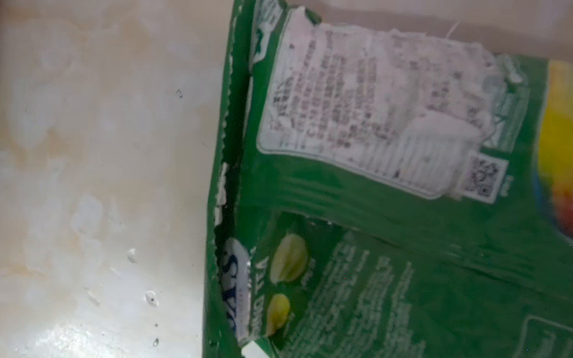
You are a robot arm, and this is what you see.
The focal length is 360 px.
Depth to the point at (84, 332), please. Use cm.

14.1

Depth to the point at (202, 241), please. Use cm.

14.7

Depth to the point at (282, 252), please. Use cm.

11.0

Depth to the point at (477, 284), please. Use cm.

11.6

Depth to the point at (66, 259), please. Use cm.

14.2

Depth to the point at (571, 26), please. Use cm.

16.1

